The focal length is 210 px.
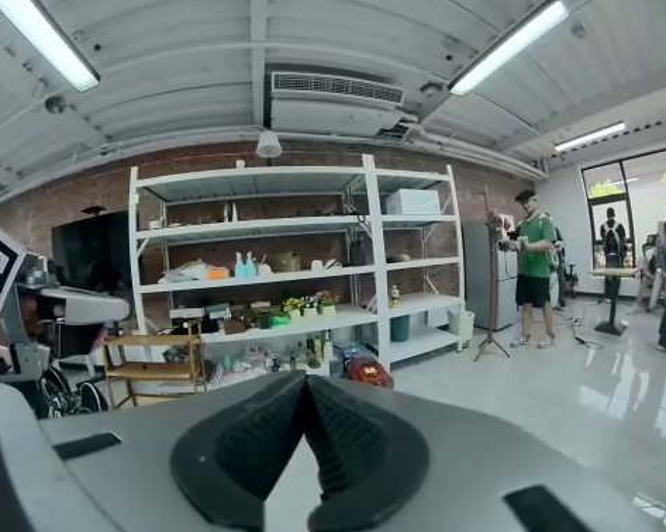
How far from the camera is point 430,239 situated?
2746 millimetres

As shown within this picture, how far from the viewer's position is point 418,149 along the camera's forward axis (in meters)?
2.650

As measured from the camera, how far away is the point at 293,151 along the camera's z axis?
220.3 centimetres

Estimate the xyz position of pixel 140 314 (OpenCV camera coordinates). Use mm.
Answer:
(-1472, 375, 1230)

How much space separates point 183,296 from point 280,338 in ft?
3.655

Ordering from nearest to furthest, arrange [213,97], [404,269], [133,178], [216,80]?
[133,178], [216,80], [213,97], [404,269]

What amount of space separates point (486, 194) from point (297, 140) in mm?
2094

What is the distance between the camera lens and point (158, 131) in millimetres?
1797

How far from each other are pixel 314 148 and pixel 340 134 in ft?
1.095

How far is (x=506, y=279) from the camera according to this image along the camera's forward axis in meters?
2.427

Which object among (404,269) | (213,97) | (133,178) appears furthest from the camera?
(404,269)

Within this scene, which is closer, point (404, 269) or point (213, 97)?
point (213, 97)

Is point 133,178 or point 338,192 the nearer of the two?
point 133,178

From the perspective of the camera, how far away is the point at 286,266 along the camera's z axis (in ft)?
6.163

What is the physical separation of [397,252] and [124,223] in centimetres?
289.5

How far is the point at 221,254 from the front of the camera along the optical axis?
1.984m

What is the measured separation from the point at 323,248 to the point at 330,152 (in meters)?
1.138

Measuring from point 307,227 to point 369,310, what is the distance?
0.967 metres

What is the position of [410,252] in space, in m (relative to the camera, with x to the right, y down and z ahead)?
(0.975, -0.169, 2.627)

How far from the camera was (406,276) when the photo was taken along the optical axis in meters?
2.629

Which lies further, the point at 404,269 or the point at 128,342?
the point at 404,269

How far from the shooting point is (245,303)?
2.059 meters

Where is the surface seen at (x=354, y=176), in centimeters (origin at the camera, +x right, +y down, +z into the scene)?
(20.5, -82.9, 190.0)
